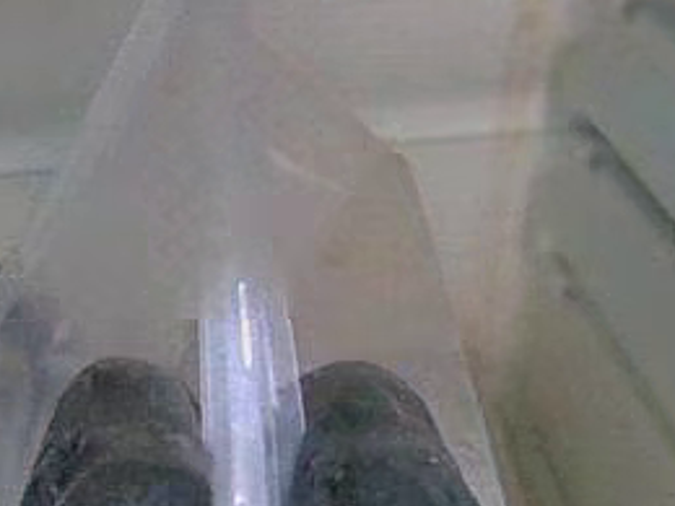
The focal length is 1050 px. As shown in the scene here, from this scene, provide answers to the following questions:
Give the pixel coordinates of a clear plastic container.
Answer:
(201, 260)

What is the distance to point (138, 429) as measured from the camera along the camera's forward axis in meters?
0.076

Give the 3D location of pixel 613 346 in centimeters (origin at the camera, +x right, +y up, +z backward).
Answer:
(10.0, -3.5, -40.7)

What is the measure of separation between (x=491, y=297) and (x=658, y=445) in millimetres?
126

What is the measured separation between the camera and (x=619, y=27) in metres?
0.393

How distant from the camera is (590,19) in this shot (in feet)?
1.352

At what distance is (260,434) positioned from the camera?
8.1 centimetres

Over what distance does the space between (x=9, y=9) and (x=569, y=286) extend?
245 millimetres

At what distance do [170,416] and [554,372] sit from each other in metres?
0.394

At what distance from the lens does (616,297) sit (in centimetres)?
40.4

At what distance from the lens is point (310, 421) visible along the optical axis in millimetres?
84

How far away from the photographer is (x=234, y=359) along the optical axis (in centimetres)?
8.9

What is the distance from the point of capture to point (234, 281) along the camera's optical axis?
96mm

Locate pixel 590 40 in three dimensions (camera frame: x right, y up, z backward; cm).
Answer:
(9.0, 7.7, -41.3)
